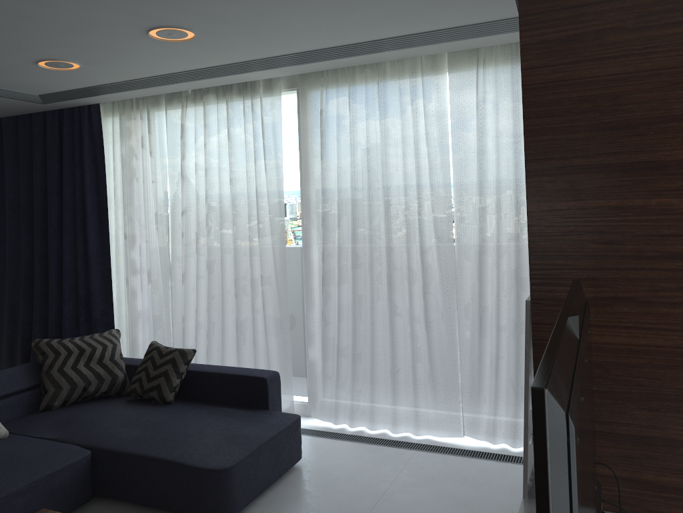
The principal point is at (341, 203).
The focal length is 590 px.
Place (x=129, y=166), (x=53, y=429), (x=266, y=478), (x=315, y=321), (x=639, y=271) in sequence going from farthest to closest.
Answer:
1. (x=129, y=166)
2. (x=315, y=321)
3. (x=53, y=429)
4. (x=266, y=478)
5. (x=639, y=271)

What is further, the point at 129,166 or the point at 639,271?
the point at 129,166

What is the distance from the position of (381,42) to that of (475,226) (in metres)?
1.32

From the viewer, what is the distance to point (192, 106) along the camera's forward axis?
484cm

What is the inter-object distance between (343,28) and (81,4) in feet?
4.35

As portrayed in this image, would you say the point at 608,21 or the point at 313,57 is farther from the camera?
the point at 313,57

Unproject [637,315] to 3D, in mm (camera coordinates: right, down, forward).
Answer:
(975, 367, 1937)

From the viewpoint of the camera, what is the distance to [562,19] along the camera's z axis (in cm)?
203

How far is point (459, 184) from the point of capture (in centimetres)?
386

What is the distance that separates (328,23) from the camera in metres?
3.16

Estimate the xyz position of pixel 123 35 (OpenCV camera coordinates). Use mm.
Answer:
(-1198, -924, 3231)

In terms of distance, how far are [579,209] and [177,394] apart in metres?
3.10

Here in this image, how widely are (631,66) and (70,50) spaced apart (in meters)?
3.02

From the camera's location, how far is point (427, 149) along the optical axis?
3.93 meters

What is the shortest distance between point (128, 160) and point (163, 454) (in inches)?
108

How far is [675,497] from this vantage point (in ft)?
6.21

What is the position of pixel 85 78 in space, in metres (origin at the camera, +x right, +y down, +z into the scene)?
(-1.81, -0.89, 4.18)

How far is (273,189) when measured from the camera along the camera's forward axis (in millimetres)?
4512

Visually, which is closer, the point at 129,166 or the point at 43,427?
the point at 43,427

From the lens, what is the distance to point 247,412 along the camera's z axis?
3.66 m

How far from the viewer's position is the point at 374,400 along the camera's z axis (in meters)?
4.09

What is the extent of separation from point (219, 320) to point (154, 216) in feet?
3.49

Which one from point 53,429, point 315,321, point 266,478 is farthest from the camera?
point 315,321
